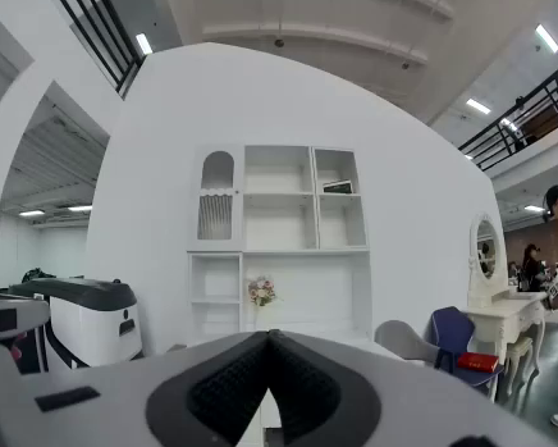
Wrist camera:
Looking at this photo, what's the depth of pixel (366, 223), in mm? about 1053 mm
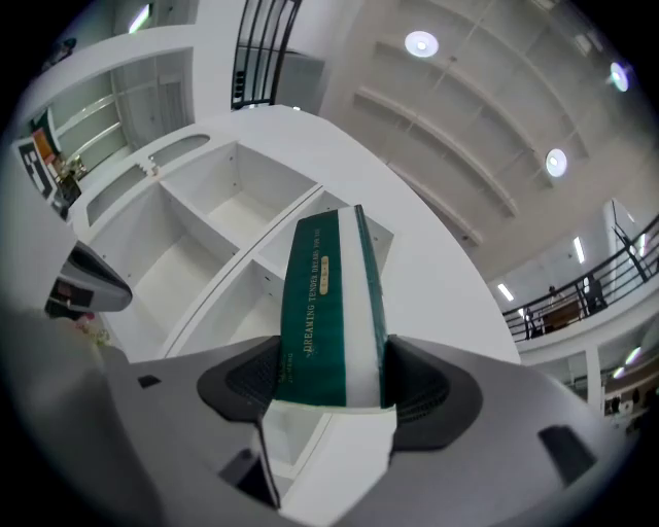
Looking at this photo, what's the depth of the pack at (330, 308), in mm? about 91 mm
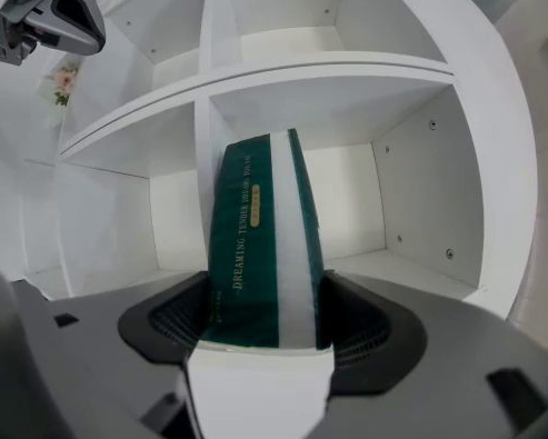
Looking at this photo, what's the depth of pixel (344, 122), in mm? about 229 mm
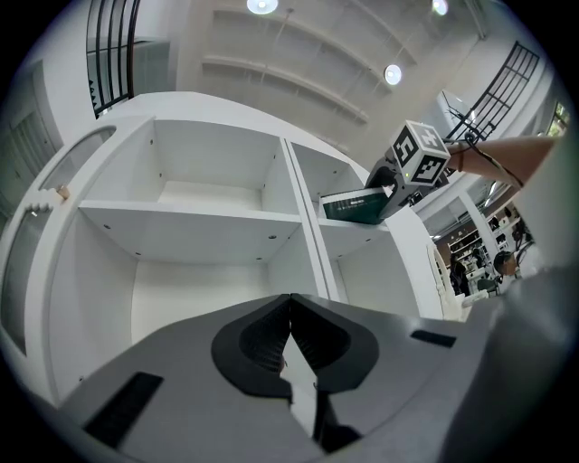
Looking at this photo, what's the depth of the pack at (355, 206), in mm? about 284 mm
